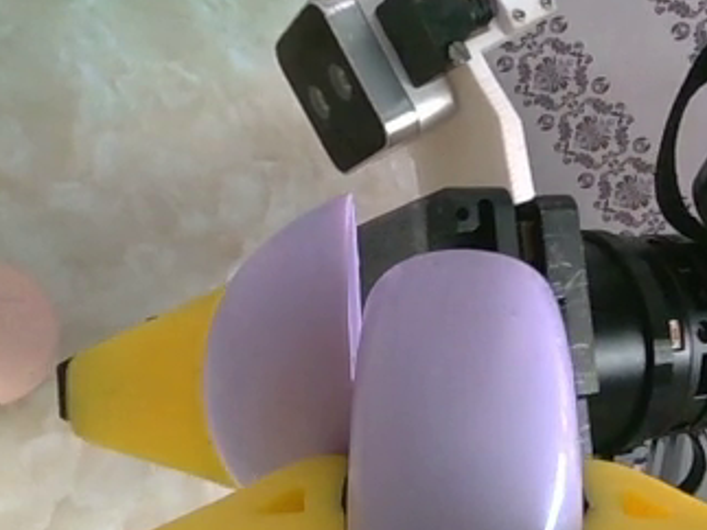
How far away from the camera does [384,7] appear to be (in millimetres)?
205

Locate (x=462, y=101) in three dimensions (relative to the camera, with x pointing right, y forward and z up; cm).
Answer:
(2.7, 21.1, 4.1)

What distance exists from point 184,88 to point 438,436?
0.40 metres

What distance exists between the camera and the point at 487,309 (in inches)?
3.10

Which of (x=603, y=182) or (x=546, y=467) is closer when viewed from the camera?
(x=546, y=467)

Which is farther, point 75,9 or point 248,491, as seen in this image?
point 75,9

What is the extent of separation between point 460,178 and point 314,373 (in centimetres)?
12.3

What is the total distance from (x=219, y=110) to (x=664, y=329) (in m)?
0.31

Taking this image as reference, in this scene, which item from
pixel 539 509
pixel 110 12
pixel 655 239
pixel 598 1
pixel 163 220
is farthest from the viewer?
pixel 598 1

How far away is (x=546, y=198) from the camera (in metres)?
0.18

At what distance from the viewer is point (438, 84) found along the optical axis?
0.21 m

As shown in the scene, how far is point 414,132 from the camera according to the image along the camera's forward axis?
21.5 cm

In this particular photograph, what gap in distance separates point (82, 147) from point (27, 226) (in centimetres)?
5.4

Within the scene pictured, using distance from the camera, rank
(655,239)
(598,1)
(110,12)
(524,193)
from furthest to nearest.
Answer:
1. (598,1)
2. (110,12)
3. (655,239)
4. (524,193)

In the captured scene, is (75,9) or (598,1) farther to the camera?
(598,1)

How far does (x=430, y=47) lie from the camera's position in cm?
19.9

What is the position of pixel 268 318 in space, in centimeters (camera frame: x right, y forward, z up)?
(-1.0, 11.0, -0.6)

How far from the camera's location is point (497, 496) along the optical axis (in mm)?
69

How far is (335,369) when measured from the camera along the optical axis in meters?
0.10

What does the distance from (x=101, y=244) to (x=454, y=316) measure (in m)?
0.30

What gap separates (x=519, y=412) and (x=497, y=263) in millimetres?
17

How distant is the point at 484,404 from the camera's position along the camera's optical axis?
7.3 cm

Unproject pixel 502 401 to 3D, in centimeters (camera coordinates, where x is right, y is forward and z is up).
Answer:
(1.3, 7.3, -1.1)
